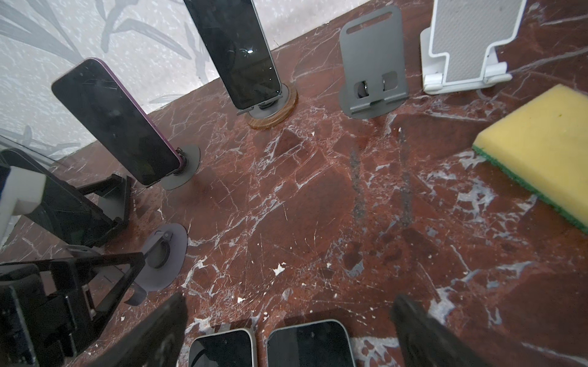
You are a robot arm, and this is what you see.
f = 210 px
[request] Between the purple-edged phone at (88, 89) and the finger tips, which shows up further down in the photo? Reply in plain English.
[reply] In the photo, the finger tips appear further down.
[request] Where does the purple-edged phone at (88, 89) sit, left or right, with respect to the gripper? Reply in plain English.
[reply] Pretty sure it's left.
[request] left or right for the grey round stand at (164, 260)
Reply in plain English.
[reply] Easy: left.
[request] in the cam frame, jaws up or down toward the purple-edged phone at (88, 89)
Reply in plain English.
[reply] Camera frame says up.
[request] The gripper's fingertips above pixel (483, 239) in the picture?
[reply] No.
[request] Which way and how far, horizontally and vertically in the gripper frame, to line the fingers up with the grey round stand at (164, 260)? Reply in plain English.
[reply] It's 15.8 centimetres to the left and 11.8 centimetres down.
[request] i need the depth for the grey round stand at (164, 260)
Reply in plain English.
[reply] It's 27.3 centimetres away.
